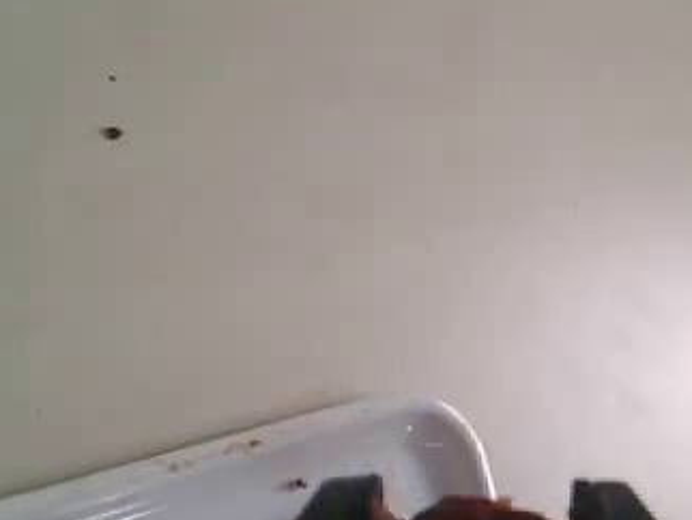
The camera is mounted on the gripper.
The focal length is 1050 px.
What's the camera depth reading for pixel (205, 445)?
0.302 meters.
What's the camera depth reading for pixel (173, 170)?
0.328 meters.
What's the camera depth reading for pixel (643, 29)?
0.497 meters.
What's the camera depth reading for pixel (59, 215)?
0.303 meters.
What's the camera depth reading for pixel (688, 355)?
0.455 meters.
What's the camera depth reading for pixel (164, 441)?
0.303 meters.
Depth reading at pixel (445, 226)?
0.388 meters.
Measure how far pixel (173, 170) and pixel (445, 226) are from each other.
0.107 meters.
